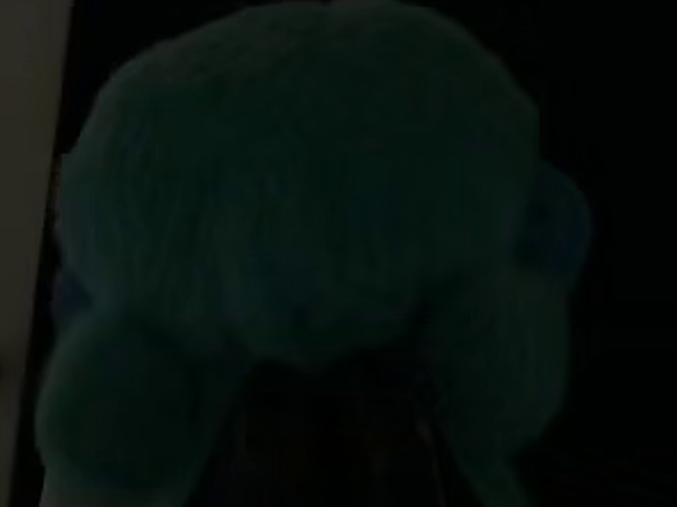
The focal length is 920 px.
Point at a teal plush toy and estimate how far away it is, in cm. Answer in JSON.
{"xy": [304, 184], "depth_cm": 10.5}
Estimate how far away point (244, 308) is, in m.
0.106
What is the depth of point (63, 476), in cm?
11.9
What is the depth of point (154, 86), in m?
0.117
